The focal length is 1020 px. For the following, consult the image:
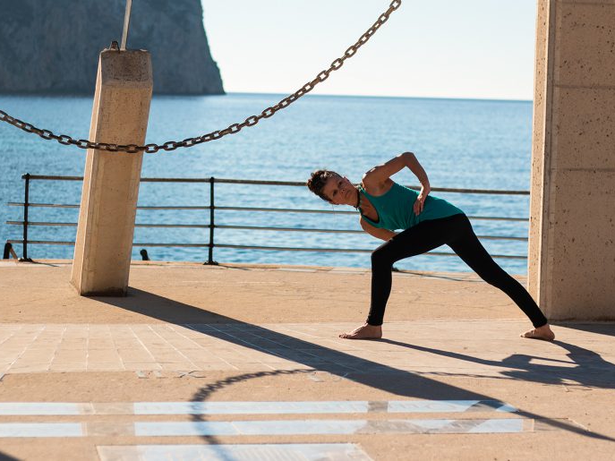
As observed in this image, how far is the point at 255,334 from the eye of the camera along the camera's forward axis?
7567 millimetres

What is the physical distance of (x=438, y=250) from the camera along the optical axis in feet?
142

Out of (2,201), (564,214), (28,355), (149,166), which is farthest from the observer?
(149,166)

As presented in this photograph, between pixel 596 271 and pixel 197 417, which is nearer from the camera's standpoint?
pixel 197 417

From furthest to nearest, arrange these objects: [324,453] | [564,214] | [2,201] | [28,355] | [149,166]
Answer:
[149,166]
[2,201]
[564,214]
[28,355]
[324,453]

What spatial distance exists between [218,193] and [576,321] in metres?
54.7

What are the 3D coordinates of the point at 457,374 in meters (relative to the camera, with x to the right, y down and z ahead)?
(0.87, 0.83, 5.91)

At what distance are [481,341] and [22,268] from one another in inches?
240

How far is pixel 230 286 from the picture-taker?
10437mm

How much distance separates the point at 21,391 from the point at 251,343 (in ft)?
7.04

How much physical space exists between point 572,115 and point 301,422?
4441mm

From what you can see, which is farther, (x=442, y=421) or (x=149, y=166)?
(x=149, y=166)

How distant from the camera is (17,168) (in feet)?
232

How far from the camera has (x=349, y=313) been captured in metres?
8.89

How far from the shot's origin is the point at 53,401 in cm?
506

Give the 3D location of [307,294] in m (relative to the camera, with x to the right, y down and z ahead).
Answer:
(0.00, 0.63, 9.96)

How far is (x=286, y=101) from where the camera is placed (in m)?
9.04

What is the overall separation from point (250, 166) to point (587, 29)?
7162 cm

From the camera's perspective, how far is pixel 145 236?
4371 centimetres

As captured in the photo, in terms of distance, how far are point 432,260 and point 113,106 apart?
32.6 meters

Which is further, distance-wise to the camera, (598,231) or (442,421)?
(598,231)

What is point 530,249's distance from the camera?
8.40m

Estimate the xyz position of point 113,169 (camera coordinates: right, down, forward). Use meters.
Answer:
(-1.82, -0.57, 9.51)
